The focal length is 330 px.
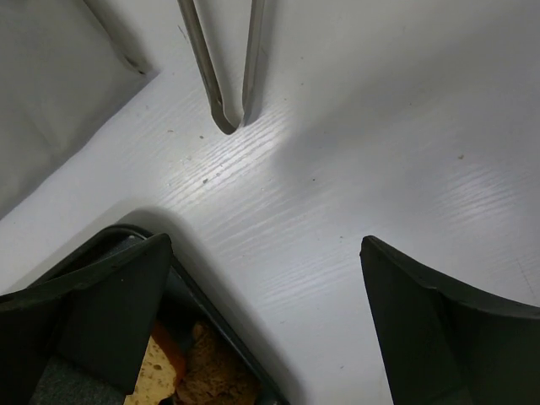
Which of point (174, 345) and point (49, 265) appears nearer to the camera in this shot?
point (174, 345)

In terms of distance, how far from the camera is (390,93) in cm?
19.7

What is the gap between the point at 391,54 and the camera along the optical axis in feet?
0.623

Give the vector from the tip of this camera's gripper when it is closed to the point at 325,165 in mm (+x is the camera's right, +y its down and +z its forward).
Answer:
(37, -42, 71)

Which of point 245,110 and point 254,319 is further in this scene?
point 254,319

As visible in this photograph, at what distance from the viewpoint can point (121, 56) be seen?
0.723 feet

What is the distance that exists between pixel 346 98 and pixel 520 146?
0.344 ft

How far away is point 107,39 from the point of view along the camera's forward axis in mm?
217

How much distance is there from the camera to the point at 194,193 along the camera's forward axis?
248 mm

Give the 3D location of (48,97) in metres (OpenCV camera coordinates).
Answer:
(-0.167, -0.075, 0.238)

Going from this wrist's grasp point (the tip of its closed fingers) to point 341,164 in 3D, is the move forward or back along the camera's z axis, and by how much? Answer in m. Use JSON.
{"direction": "forward", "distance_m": 0.068}

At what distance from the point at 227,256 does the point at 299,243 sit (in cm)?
5.9

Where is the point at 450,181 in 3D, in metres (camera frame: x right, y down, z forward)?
(0.108, -0.011, 0.206)

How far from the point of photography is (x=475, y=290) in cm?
8.7

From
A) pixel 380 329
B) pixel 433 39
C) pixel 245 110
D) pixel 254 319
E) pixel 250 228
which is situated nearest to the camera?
pixel 380 329

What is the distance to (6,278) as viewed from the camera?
32.6cm

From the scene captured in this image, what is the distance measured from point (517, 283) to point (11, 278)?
437 mm

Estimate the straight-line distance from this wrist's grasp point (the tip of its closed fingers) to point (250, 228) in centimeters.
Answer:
10.0

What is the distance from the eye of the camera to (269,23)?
0.654ft

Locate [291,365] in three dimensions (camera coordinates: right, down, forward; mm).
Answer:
(12, 142, 283)

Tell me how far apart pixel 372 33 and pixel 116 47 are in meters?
0.165

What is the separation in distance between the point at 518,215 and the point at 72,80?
310 millimetres

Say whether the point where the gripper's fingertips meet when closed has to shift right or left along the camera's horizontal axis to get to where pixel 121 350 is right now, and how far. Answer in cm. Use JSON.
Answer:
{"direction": "left", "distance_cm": 4.4}

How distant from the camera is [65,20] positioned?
22.0cm

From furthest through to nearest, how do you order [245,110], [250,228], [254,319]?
[254,319], [250,228], [245,110]

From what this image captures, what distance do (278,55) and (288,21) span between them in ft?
0.064

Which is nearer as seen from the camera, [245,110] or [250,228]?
[245,110]
